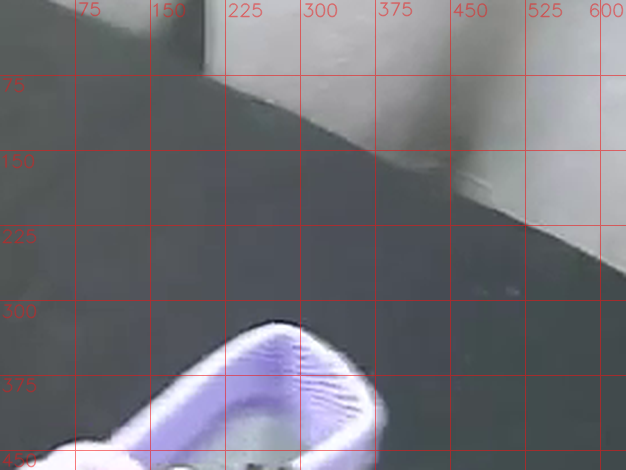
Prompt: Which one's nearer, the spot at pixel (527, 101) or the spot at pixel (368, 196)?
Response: The spot at pixel (368, 196).

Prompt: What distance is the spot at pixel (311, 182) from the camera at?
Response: 484 millimeters.

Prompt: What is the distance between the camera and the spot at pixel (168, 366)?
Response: 411 millimeters.

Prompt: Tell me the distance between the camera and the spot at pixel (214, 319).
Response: 426 millimeters.

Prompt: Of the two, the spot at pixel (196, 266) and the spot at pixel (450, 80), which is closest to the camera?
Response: The spot at pixel (196, 266).

